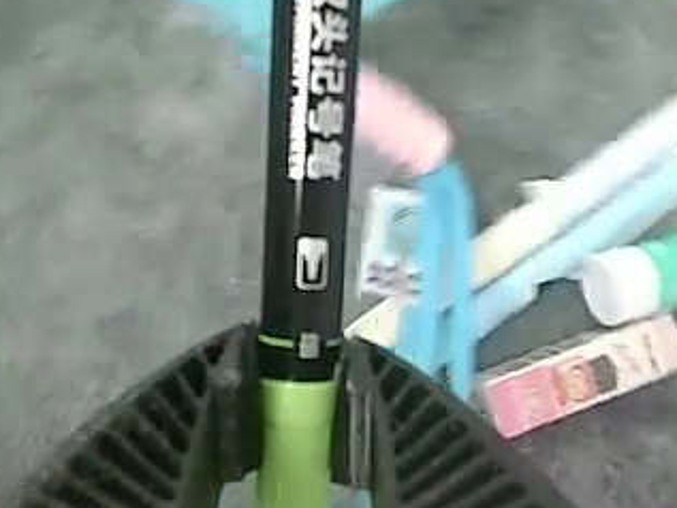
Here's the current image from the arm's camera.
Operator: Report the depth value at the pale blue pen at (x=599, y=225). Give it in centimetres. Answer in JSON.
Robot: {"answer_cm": 26.7}
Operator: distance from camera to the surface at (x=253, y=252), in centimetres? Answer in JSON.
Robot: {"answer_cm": 25.7}
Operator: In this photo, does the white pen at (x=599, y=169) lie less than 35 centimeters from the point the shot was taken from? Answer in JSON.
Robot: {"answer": true}
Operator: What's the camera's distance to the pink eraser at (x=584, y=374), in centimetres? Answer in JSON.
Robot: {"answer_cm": 26.0}
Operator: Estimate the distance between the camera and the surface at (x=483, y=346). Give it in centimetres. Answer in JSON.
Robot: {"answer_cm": 26.4}
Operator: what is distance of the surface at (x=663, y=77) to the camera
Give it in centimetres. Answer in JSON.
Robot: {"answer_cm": 28.0}
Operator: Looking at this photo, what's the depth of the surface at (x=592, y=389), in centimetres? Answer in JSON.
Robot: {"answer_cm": 26.0}
